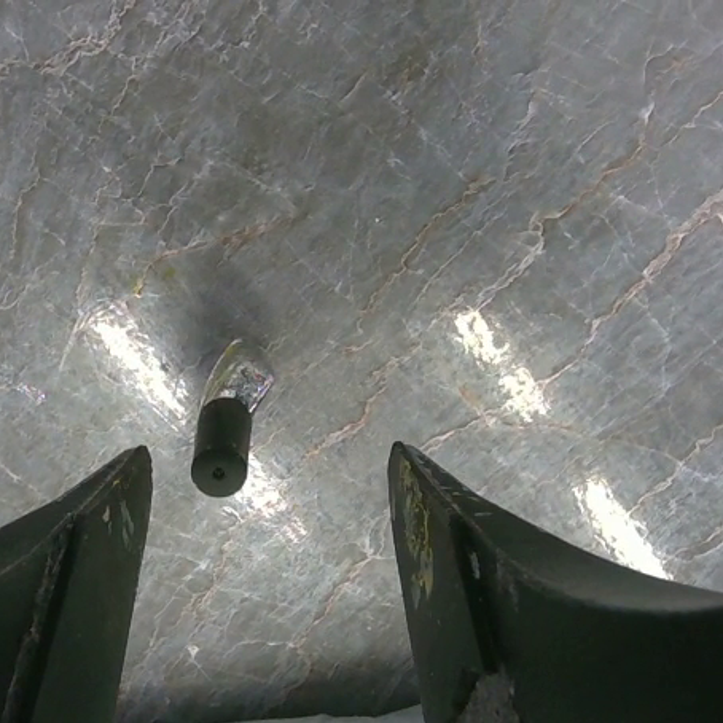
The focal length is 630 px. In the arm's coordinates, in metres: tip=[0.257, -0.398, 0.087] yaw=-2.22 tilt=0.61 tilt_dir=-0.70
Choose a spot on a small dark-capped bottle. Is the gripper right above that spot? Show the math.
Small dark-capped bottle: pixel (222, 451)
Where the gripper would land: (266, 398)
Offset right in the picture ≈ -0.011 m
Offset up in the picture ≈ 0.000 m
Picture right, in the arm's axes = (cos(yaw), sin(yaw)) = (cos(-2.22), sin(-2.22)) = (-0.605, -0.797)
Picture up, in the arm's axes = (-sin(yaw), cos(yaw)) = (0.797, -0.605)
Move = offset right · picture right + offset up · picture up = -0.011 · (-0.605, -0.797) + 0.000 · (0.797, -0.605) = (0.007, 0.009) m
Target = tip + move = (0.257, -0.398) + (0.007, 0.009) = (0.264, -0.389) m
Length of the move = √(0.007² + 0.009²) = 0.011 m
Lined up (within 0.02 m)? 0.011 < 0.02, so yes
